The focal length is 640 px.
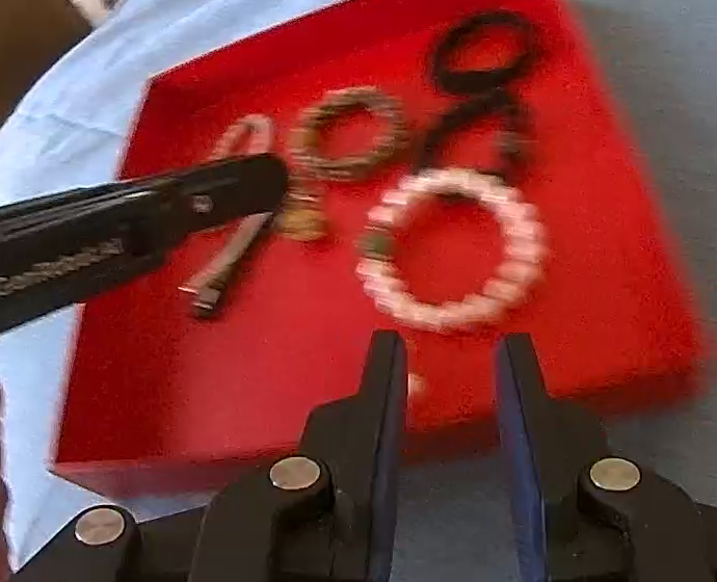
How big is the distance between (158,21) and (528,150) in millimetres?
353

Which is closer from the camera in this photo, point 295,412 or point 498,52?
point 295,412

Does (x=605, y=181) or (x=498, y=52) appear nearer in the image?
(x=605, y=181)

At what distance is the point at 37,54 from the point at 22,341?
0.70m

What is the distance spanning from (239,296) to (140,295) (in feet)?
0.20

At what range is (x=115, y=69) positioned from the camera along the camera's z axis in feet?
1.47

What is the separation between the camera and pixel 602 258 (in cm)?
21.6

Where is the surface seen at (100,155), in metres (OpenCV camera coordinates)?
(-0.177, -0.085, 0.400)

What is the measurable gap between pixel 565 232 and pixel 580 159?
3.6cm

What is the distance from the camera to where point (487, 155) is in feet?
0.86

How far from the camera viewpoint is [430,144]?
27.1 cm

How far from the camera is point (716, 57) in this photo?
23.9cm

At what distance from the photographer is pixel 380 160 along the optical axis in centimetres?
27.8

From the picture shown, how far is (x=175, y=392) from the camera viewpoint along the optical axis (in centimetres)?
26.6

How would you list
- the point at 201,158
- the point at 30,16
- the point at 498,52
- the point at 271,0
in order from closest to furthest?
the point at 498,52 < the point at 201,158 < the point at 271,0 < the point at 30,16

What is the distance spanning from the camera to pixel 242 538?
0.07m

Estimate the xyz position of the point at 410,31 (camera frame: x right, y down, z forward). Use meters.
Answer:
(0.027, -0.141, 0.327)

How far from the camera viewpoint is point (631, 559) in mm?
65

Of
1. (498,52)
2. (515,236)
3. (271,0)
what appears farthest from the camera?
(271,0)

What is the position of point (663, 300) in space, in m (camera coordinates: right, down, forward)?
(0.101, 0.006, 0.197)

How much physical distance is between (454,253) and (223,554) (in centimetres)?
18.7

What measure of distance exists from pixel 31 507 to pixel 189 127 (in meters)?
0.23

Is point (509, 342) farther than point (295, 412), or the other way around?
point (295, 412)
